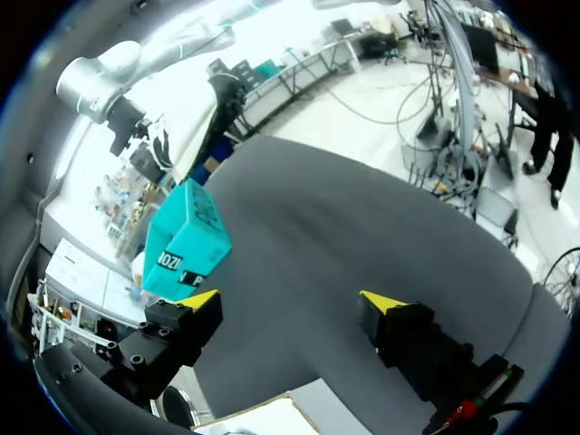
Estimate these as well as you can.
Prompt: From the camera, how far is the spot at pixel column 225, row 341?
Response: 0.37 m.

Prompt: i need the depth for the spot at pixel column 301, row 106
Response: 2.84 m.

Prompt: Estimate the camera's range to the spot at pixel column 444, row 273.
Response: 0.22 m.

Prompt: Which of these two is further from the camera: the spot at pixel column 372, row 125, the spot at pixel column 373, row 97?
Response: The spot at pixel column 373, row 97.

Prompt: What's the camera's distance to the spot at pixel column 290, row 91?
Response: 2.97 m.

